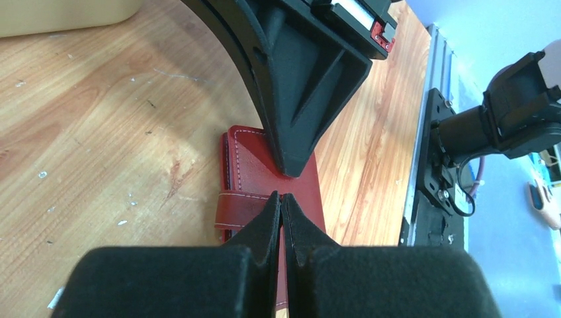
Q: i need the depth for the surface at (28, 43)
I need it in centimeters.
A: 14.1 cm
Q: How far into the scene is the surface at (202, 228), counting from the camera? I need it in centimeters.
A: 16.6 cm
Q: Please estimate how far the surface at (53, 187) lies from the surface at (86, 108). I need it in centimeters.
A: 4.3 cm
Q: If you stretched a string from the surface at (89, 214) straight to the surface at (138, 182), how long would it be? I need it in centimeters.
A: 2.7 cm
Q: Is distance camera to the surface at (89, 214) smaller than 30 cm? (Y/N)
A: Y
